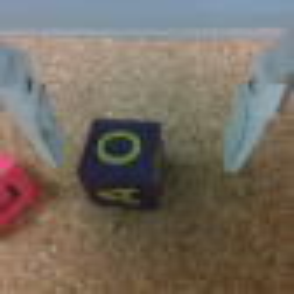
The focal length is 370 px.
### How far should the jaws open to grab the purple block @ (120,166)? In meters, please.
0.038 meters.

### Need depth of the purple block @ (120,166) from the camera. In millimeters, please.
171 millimeters.

